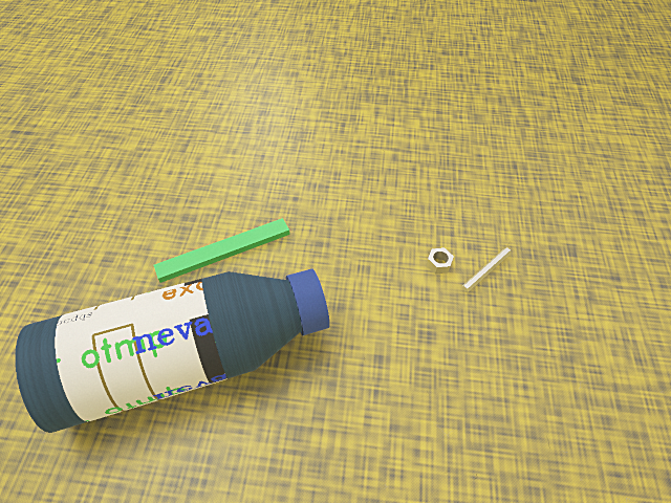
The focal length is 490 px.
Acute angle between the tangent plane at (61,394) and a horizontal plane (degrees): 51
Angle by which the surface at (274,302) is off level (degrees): 29
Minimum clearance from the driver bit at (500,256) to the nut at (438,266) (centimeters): 1.1
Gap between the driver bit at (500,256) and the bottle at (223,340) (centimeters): 8.0
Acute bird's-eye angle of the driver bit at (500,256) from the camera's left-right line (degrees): 42
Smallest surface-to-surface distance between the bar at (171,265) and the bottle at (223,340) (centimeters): 3.1
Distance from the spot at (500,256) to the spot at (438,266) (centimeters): 3.8
